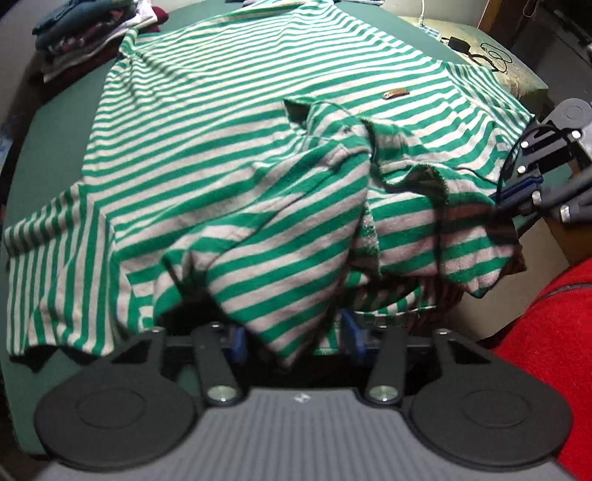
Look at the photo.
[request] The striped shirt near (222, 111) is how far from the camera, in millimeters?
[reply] Approx. 246 millimeters.
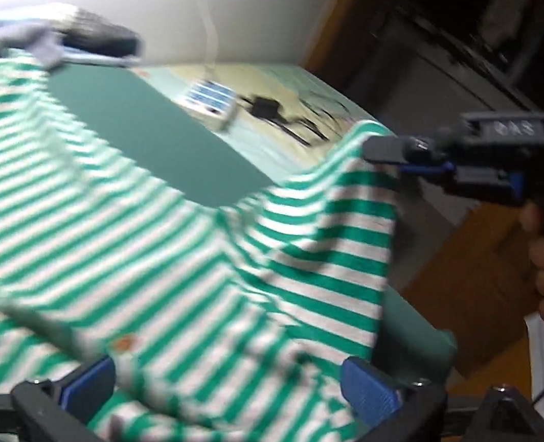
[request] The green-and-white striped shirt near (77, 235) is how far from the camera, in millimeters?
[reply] Approx. 244 millimeters.
